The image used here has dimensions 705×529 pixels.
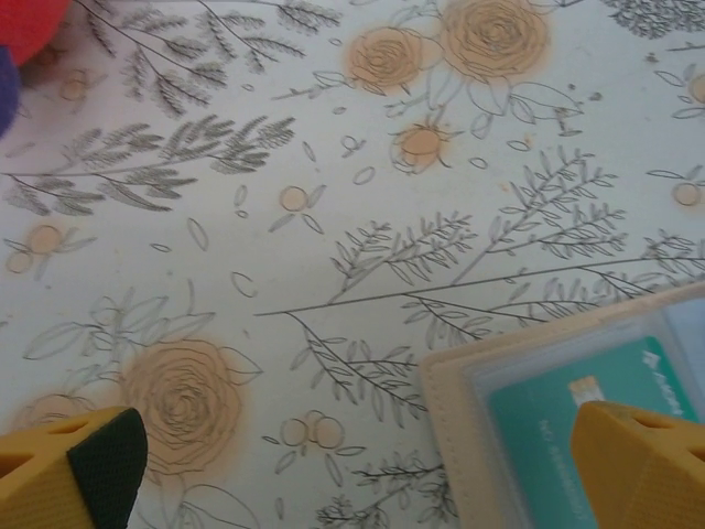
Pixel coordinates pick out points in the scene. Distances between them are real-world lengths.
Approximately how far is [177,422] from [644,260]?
0.159m

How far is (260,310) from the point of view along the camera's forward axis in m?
0.143

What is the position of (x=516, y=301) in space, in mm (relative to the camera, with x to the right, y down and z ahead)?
(54, 12, 139)

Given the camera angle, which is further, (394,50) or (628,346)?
(394,50)

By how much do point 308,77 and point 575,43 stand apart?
100mm

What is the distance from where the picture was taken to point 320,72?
16.3cm

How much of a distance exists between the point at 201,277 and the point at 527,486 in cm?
12.1

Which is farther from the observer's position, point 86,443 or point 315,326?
point 315,326

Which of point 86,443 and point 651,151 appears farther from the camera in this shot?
point 651,151

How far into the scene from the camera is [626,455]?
0.076 m

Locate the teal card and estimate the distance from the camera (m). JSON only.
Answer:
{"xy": [551, 402], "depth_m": 0.131}

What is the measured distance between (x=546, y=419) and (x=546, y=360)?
0.017 metres

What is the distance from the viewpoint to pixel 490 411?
0.431 feet

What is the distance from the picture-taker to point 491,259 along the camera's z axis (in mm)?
143

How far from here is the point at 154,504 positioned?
0.428ft

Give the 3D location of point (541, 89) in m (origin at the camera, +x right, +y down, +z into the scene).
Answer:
(0.070, -0.063, 0.156)

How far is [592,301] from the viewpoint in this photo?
0.452 feet

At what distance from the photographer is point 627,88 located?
0.507ft
